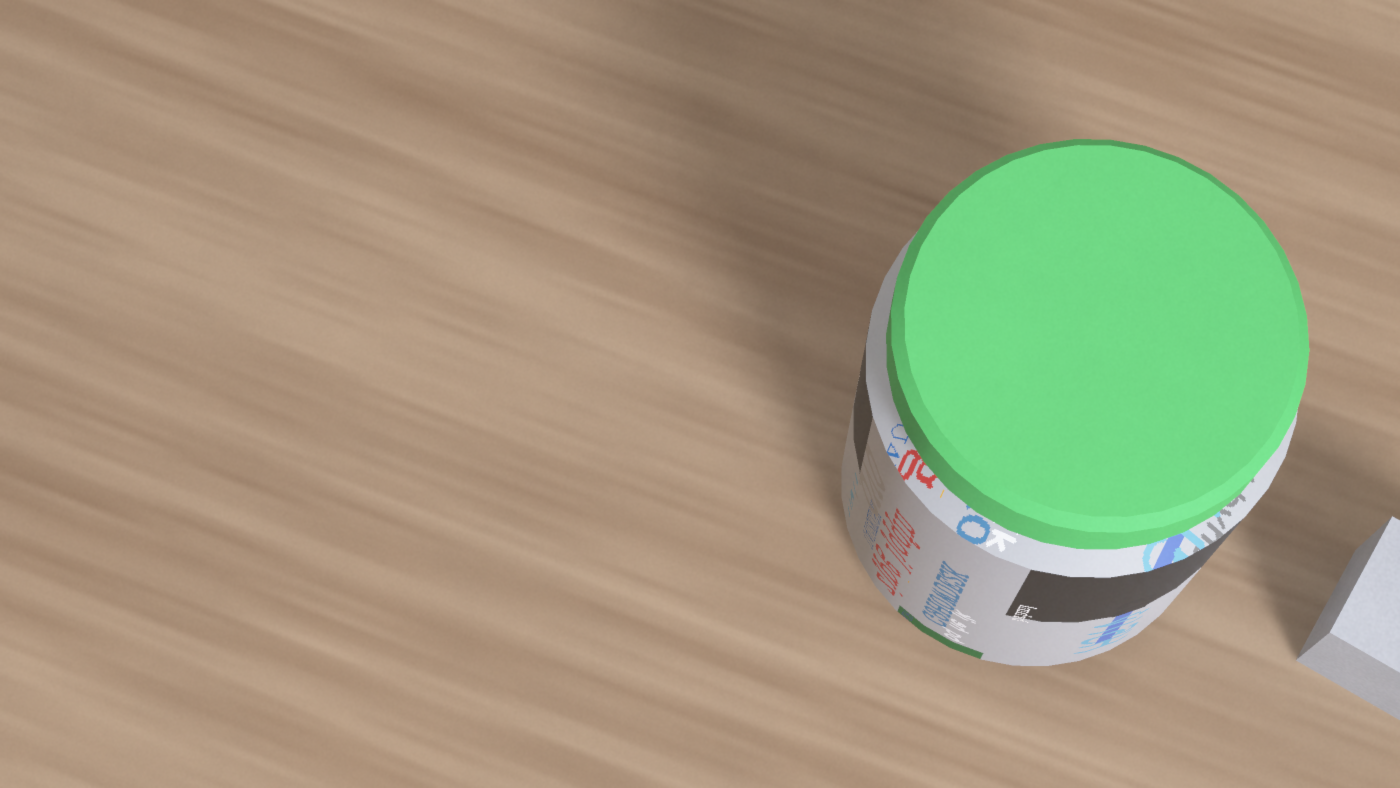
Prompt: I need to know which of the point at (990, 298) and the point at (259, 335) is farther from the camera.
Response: The point at (259, 335)

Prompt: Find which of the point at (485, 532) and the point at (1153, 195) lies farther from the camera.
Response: The point at (485, 532)

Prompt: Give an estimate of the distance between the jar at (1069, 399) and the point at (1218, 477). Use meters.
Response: Approx. 0.026 metres

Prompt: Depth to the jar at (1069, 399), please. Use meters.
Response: Approx. 0.367 metres

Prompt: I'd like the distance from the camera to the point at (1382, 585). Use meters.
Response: Approx. 0.433 metres

